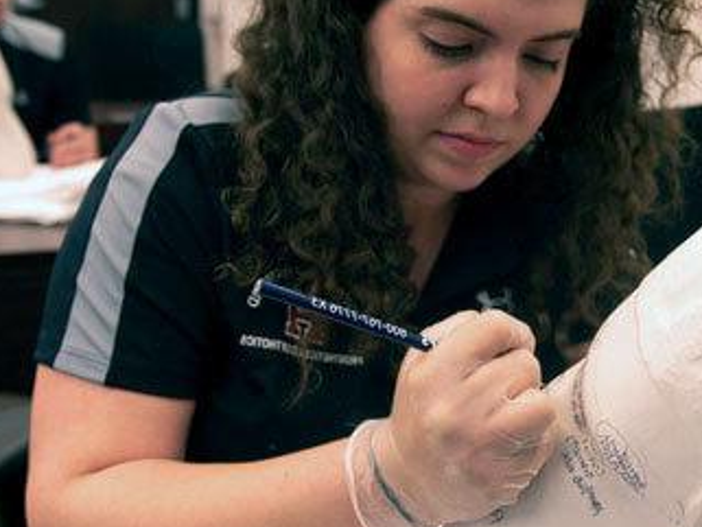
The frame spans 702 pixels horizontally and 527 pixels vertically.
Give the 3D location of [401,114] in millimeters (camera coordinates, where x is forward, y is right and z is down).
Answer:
(902, 47, -138)

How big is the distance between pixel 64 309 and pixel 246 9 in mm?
402

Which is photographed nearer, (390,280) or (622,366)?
(622,366)

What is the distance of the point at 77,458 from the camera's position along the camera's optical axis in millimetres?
815

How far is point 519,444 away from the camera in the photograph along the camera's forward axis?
63 centimetres

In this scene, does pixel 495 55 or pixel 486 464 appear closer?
pixel 486 464

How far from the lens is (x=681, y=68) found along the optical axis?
3.64 feet

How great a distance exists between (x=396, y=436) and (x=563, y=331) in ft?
1.64

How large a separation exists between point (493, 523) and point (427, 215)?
1.53ft

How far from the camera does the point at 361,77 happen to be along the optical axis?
3.09 feet

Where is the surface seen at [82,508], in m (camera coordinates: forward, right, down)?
(0.78, -0.21, 0.19)

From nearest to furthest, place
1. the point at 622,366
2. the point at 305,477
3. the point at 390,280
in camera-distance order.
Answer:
the point at 622,366
the point at 305,477
the point at 390,280

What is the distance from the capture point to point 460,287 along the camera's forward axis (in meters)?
1.07

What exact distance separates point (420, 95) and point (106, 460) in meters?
0.41

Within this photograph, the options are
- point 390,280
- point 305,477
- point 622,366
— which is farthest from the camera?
point 390,280

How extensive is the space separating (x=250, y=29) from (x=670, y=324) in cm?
59

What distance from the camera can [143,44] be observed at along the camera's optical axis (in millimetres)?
4903

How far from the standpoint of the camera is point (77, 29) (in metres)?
5.14

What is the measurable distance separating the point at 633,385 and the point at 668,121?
0.66m

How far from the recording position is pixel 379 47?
908 millimetres

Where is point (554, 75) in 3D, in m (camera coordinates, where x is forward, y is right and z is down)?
(0.90, 0.19, -0.18)

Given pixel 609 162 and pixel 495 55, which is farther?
pixel 609 162

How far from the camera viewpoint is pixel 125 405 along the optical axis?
0.85m
